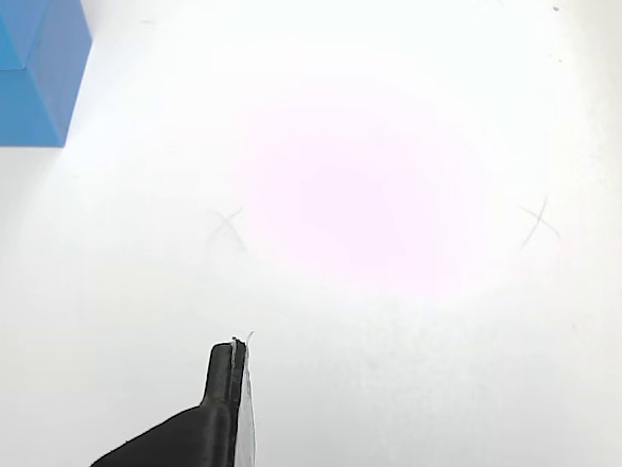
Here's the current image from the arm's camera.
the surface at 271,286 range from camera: 0.23 m.
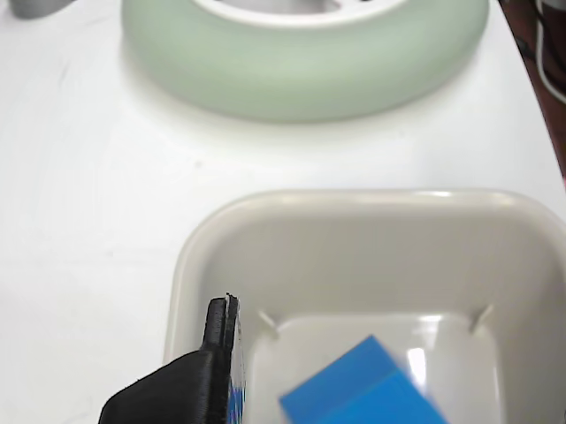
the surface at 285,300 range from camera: 0.34 m.
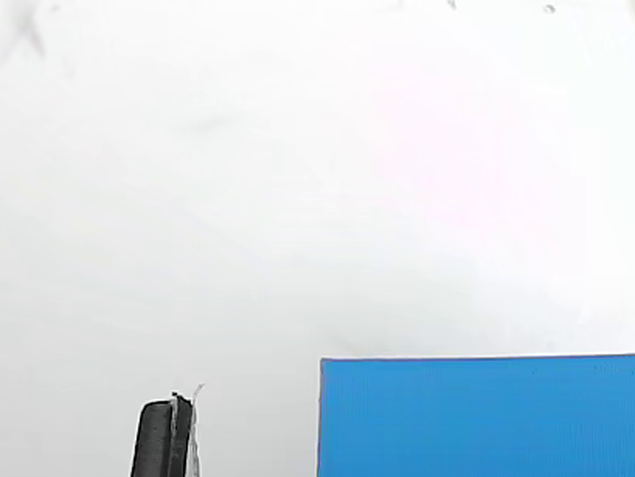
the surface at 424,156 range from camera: 0.23 m.
